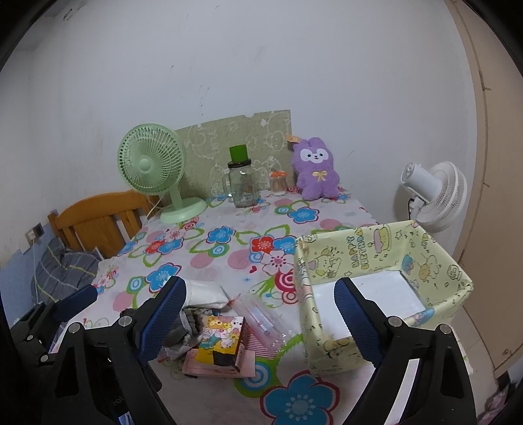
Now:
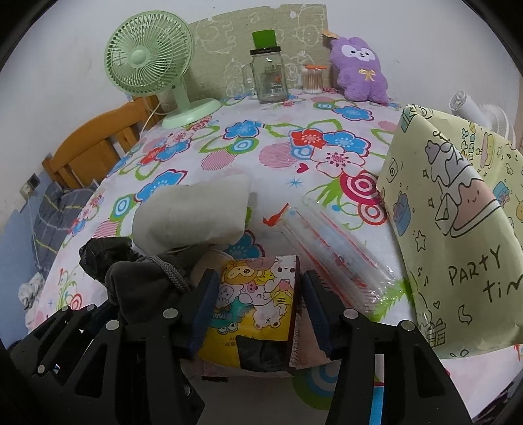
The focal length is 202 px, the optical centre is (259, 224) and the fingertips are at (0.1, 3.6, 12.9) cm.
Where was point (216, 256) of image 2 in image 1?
[204, 316]
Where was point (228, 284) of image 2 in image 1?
[209, 328]
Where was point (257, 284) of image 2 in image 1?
[223, 329]
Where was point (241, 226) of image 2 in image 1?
[214, 306]
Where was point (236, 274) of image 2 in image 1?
[213, 324]
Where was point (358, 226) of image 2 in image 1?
[279, 305]
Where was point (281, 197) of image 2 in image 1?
[236, 289]
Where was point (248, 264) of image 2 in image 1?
[220, 319]
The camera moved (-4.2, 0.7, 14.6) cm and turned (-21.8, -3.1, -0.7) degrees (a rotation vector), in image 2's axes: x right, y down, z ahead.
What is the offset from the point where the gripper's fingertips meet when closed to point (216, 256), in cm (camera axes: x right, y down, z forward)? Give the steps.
Same point in image 1: (204, 316)
Lens distortion: too large to triangulate
Depth by eye ≈ 13.1 cm
Right of the camera = (x - centre x) · depth / focal length = (216 - 259) · 13.1 / 202 = -2.8 cm
Down from the camera = (y - centre y) · depth / focal length = (256 - 224) · 13.1 / 202 = 2.1 cm
From the fingertips = (right, down, depth) - fingertips = (-2.8, 2.1, 13.1) - (0.1, 3.6, 12.9) = (-2.9, -1.5, 0.2) cm
Between the fingers? maybe
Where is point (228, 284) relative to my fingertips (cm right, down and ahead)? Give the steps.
Same point in image 1: (209, 328)
Lens distortion: too large to triangulate
Depth by eye ≈ 11.0 cm
Right of the camera ≈ -1.8 cm
Down from the camera ≈ 3.4 cm
From the fingertips = (right, down, depth) - fingertips = (-1.8, 3.4, 11.0) - (0.1, 3.6, 12.9) = (-1.9, -0.2, -1.9) cm
Between the fingers? yes
